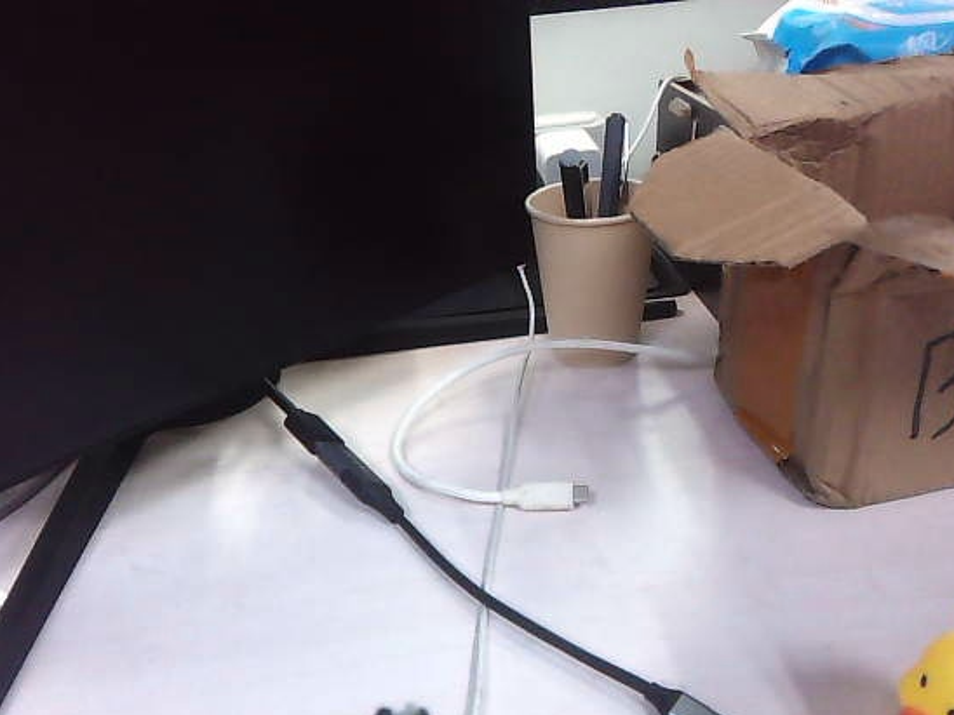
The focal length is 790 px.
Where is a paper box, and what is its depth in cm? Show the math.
Location: (848, 178)
Endpoints: (828, 75), (828, 503)
Span in pixels = 503 - 75 = 428 px
Real span ≈ 20.3 cm
Distance = focal length * real span / span in pixels = 790 * 20.3 / 428 = 37.5 cm
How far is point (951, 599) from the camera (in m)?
0.294
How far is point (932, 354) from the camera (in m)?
0.307
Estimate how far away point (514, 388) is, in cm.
45.2
